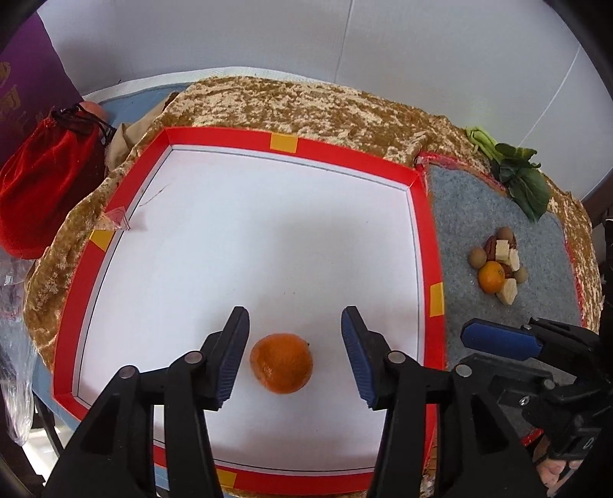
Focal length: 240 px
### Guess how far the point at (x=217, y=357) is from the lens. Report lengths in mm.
Roughly 79 millimetres.

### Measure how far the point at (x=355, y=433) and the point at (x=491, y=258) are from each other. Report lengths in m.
Roughly 0.218 metres.

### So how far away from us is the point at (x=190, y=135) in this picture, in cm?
Roughly 19.8 centimetres.

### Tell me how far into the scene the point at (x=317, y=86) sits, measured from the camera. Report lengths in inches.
Roughly 11.2 inches.

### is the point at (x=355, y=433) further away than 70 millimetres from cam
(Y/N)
Y.

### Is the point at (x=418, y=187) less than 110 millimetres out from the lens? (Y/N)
N.

